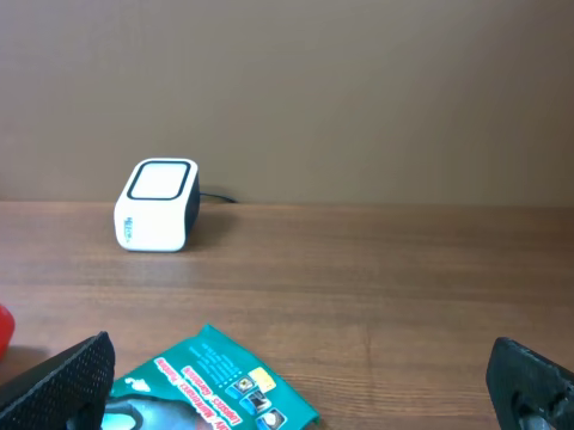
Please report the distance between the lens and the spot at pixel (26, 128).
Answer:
Depth: 23.9 in.
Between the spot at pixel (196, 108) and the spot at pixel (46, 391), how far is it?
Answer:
My estimate is 21.8 in.
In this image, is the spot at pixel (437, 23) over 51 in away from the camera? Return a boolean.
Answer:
False
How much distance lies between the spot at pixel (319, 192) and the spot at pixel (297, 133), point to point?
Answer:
Roughly 4.1 in in a straight line.
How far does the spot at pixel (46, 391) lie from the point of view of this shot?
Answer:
I'd say 2.8 in.
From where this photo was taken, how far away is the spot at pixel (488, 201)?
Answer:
That's 24.7 in.
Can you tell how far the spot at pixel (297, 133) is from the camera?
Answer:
About 23.4 in from the camera.
